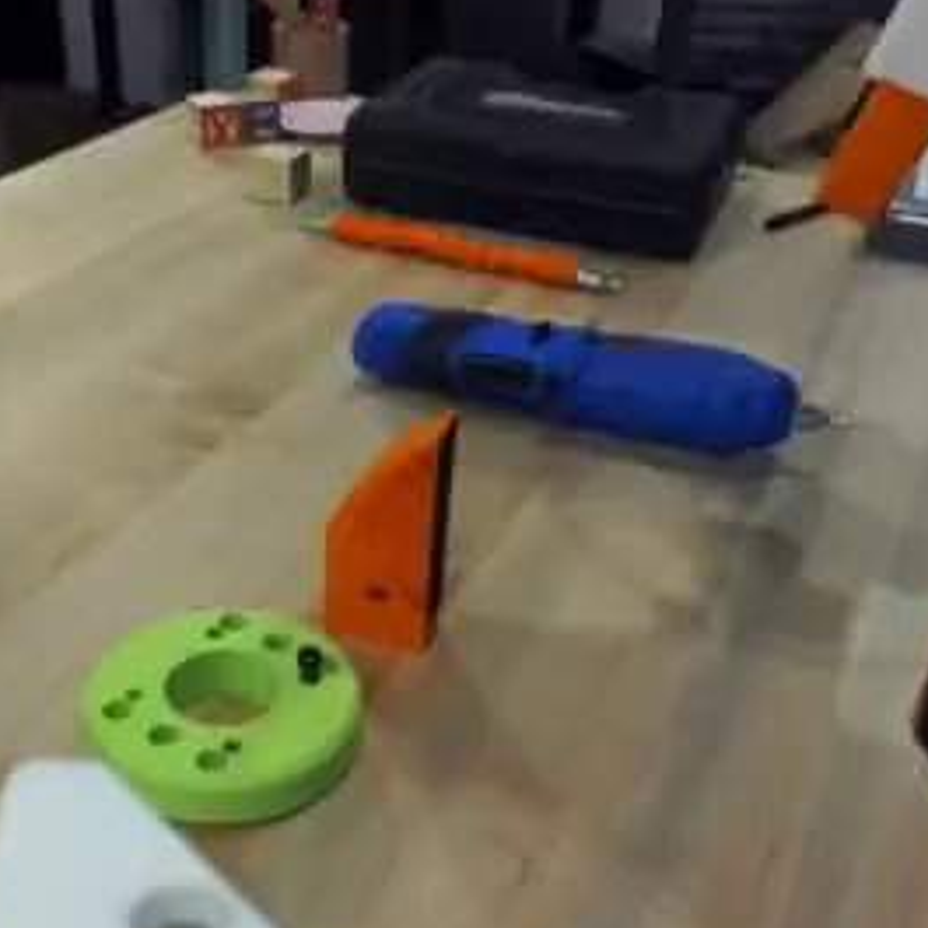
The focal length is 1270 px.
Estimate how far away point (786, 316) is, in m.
0.714
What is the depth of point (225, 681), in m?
0.430
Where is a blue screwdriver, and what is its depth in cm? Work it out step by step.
Location: (670, 393)
Edge pixels: (574, 424), (592, 331)
Span in the image = √((592 - 574)² + (424 - 331)²) = 95 px
Real span ≈ 4.3 cm
Depth = focal length × real span / span in the image = 1270 × 4.3 / 95 = 57.5 cm
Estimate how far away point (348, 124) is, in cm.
81.9
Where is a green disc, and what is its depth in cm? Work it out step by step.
Location: (225, 691)
Edge pixels: (85, 716), (358, 716)
Span in the image = 358 - 85 = 273 px
Real span ≈ 8.6 cm
Depth = focal length × real span / span in the image = 1270 × 8.6 / 273 = 40.0 cm
